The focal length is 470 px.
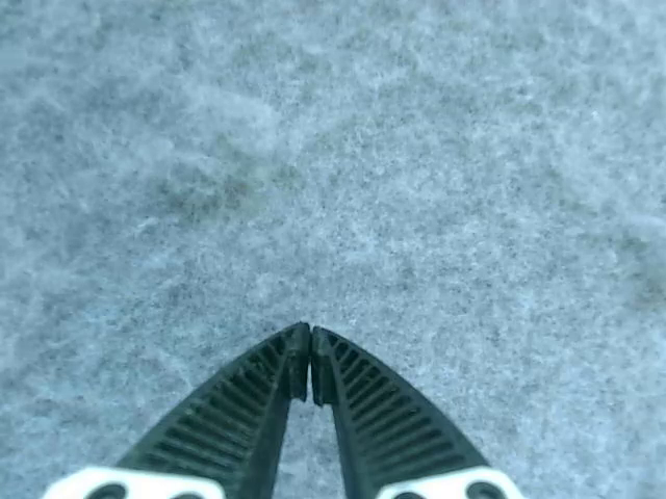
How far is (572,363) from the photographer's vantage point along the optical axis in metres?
0.133

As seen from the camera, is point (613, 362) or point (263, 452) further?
point (613, 362)

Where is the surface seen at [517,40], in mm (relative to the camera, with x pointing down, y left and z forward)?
(-66, -54, 148)

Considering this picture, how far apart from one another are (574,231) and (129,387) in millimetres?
136

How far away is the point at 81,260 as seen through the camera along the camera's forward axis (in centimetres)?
13.9

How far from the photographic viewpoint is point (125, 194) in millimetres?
142

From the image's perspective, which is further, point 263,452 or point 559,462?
point 559,462

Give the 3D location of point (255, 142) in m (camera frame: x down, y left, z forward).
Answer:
(-0.033, 0.027, 0.144)

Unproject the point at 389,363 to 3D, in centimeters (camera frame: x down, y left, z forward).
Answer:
(3.2, -1.3, 13.4)

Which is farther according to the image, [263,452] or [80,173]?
[80,173]

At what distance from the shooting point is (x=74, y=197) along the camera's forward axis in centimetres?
14.3

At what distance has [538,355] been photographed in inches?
5.27

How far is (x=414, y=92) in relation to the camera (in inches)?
5.75

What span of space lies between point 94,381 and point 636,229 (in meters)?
0.163

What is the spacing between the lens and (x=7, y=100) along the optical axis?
0.148 metres

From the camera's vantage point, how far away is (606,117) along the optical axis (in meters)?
0.144

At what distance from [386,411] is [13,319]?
11.4cm

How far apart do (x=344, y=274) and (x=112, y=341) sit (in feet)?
0.228

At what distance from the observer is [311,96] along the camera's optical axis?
0.480ft

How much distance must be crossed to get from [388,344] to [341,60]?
8.9 cm

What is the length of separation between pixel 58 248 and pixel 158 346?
0.043 metres
